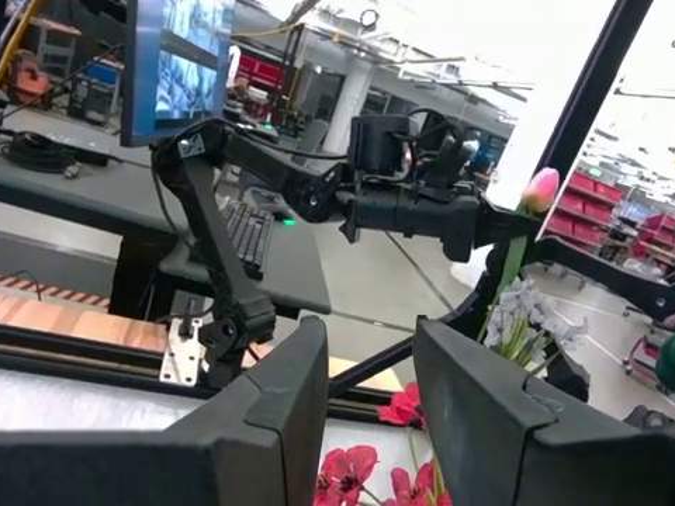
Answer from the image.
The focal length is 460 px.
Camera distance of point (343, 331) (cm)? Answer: 288.0 cm
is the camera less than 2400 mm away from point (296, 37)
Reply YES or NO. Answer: NO
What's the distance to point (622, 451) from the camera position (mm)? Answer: 41 mm
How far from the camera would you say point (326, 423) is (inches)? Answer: 27.5 in
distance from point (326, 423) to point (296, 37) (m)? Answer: 5.188 m
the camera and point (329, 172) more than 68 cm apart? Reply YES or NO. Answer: NO
